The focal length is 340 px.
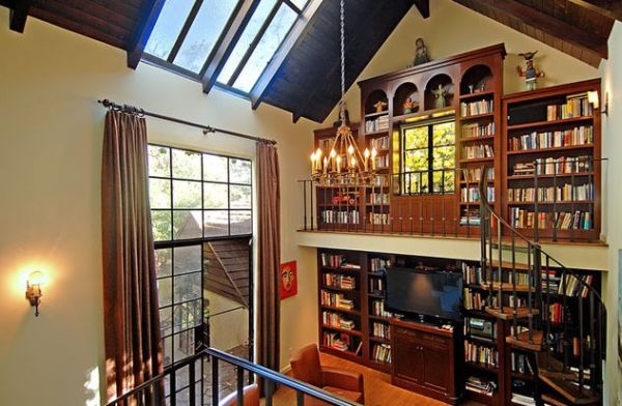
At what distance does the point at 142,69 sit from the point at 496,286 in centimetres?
450

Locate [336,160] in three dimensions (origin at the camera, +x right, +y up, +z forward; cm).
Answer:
(22, 38, 299)

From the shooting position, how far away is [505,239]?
417 cm

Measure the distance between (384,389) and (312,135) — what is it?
4.50 meters

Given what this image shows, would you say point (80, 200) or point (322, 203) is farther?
point (322, 203)

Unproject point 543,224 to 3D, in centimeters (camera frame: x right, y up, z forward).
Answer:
(298, -27, 433)

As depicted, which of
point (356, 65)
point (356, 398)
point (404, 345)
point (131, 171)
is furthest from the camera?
point (356, 65)

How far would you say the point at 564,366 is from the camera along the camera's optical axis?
11.8ft

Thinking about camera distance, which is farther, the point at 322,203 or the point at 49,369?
the point at 322,203

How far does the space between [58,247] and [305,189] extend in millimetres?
3855

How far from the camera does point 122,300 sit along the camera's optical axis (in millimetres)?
3480

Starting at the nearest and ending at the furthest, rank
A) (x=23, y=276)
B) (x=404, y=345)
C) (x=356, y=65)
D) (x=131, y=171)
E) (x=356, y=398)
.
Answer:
(x=23, y=276), (x=131, y=171), (x=356, y=398), (x=404, y=345), (x=356, y=65)

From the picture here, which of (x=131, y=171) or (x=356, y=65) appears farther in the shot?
(x=356, y=65)

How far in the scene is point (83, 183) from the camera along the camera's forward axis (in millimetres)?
3432

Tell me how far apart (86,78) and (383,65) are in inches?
182

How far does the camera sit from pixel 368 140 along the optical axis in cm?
596

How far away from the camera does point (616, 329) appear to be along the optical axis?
2.76 m

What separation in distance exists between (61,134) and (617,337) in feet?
17.0

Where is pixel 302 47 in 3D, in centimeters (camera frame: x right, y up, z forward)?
(-13, 236, 511)

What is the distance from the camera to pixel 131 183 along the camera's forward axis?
3.62 metres

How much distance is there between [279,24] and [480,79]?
3.05m

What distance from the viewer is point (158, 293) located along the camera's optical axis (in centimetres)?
391

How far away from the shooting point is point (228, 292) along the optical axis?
16.2ft
